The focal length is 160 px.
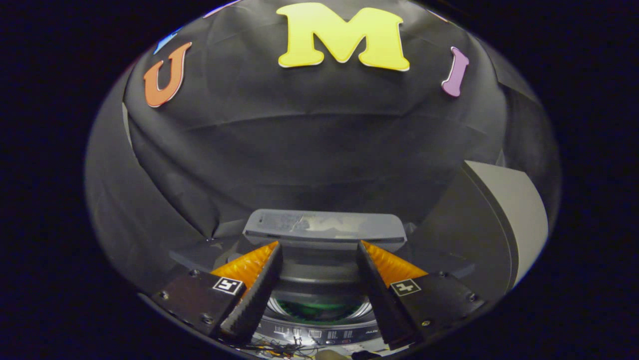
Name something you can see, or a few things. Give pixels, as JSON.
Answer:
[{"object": "tall grey panel", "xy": [504, 220]}, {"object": "top-loading washing machine", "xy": [319, 332]}]

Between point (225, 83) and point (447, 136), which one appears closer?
point (225, 83)

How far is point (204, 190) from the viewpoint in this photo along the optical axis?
1.250ft

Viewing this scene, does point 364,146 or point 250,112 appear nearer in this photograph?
point 250,112

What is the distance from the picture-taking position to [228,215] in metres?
0.42

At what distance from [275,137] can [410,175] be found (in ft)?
1.21

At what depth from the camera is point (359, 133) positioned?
0.32 m

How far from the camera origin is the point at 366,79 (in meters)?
0.23

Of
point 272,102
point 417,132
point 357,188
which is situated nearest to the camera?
point 272,102

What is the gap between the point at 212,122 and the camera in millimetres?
267

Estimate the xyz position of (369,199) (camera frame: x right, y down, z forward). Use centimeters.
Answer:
(13.0, 5.8, 44.6)

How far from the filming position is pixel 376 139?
33.6 cm

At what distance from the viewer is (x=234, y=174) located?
0.37 metres

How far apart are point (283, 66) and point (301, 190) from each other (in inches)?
13.01

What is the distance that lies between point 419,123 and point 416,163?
132mm

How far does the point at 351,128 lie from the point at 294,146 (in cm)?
12.8

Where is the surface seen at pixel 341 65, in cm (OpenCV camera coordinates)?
(3.0, -23.6, 20.9)

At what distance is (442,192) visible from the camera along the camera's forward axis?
17.83 inches
